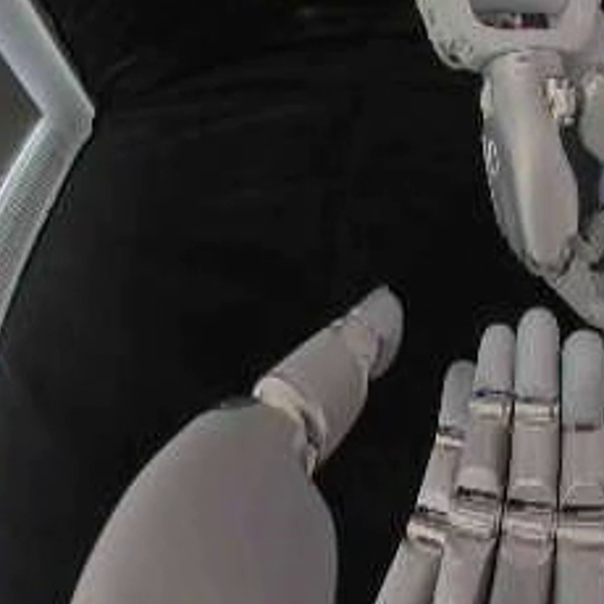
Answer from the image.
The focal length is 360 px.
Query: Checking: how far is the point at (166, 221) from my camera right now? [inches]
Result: 41.4 inches.
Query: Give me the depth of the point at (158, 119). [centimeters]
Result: 145.8 centimeters.
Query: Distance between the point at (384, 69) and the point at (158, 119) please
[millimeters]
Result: I'd say 898 millimeters.
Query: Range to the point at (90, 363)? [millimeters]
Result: The depth is 840 millimeters.
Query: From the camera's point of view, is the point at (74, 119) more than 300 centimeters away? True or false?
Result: False.
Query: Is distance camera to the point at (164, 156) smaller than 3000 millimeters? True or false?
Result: True.
